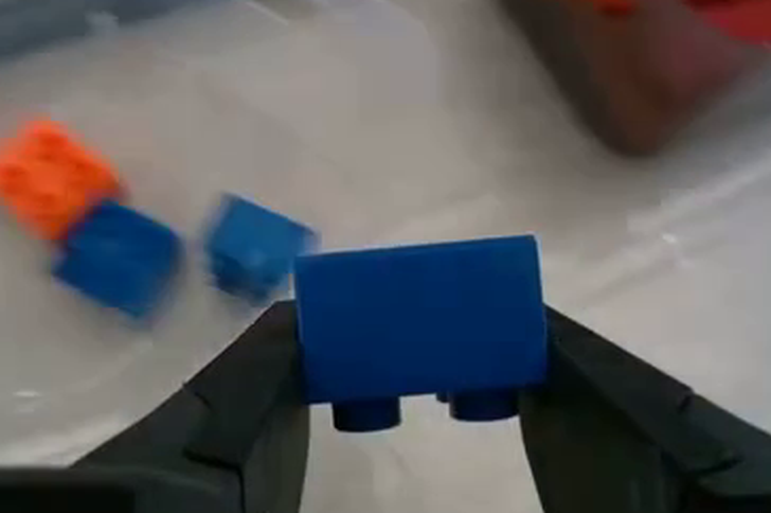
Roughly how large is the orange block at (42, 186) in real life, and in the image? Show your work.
True span ≈ 3.2 cm
Endpoints: (13, 216), (84, 145)
Apparent span = √((84 - 13)² + (216 - 145)²) = 100 px
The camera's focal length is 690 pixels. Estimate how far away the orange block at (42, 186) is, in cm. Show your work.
Depth = focal length × true span / apparent span = 690 × 3.2 / 100 = 22.1 cm
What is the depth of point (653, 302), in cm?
24.3
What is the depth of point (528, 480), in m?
0.22
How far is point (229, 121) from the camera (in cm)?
26.4
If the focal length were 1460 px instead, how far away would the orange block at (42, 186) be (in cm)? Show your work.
Depth = focal length × true span / apparent span = 1460 × 3.2 / 100 = 46.7 cm
